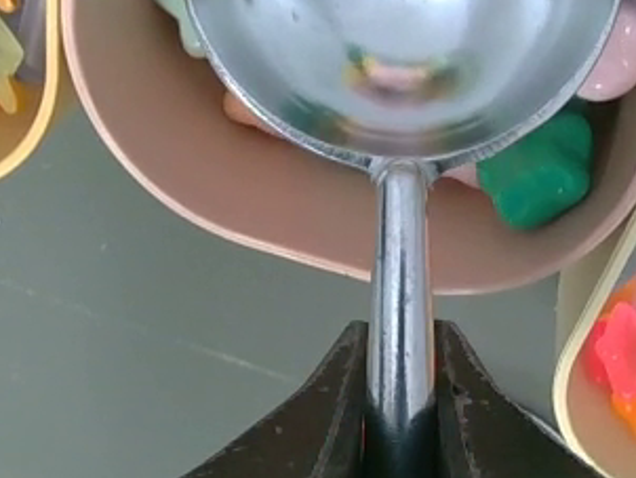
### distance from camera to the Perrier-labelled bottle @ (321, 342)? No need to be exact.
not in this picture

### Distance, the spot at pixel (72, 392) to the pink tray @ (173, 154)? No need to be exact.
14 cm

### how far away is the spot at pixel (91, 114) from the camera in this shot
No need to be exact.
15 cm

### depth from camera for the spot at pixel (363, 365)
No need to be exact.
12 cm

